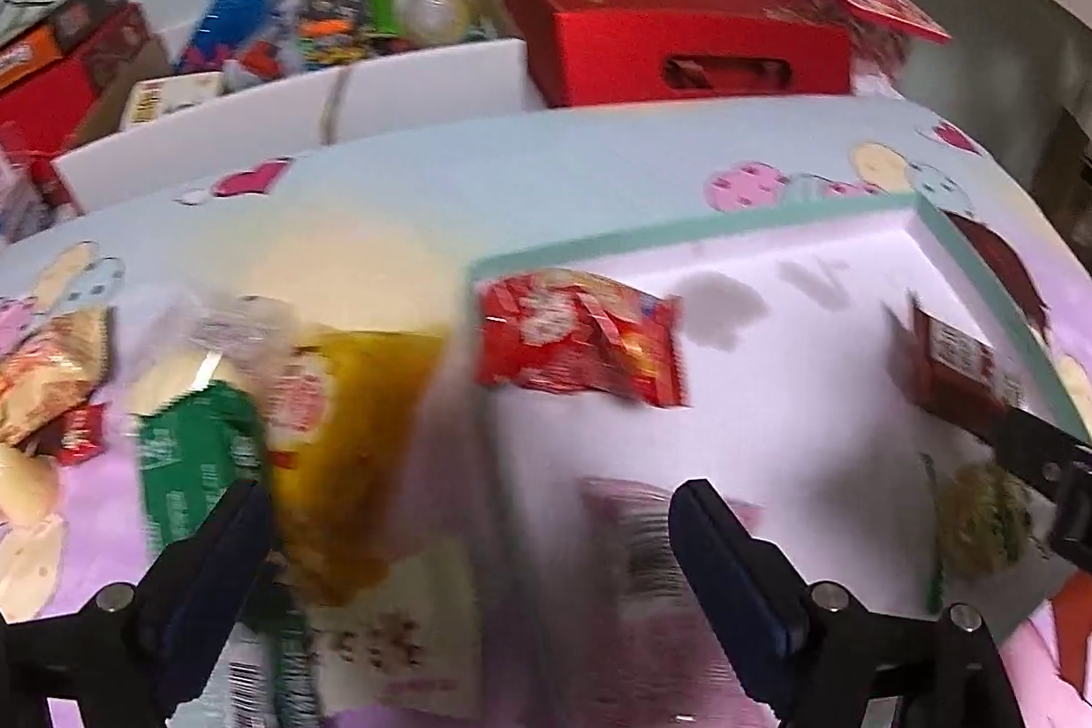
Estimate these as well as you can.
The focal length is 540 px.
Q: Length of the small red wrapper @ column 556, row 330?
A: 2.9 in
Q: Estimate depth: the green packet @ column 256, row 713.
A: 4.8 in
